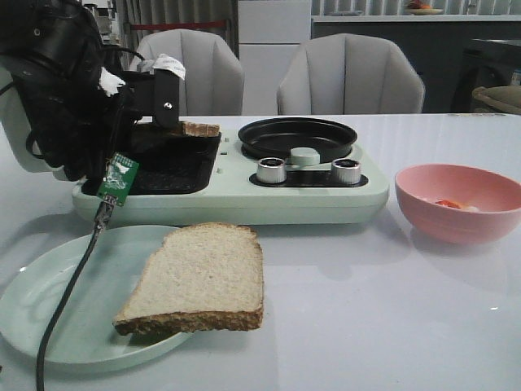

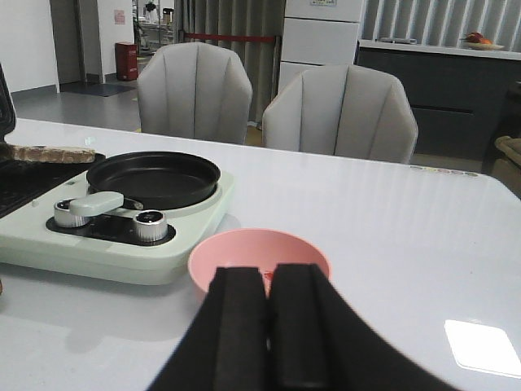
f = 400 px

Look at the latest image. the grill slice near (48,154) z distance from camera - 22 in
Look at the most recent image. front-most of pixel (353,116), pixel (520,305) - Pixel (520,305)
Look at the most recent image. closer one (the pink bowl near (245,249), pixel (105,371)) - Pixel (105,371)
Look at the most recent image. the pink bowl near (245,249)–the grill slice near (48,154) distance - 13 in
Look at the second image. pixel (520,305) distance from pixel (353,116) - 37 in
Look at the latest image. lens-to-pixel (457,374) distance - 13 in
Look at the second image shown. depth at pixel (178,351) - 3 in
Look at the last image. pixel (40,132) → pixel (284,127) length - 27 in
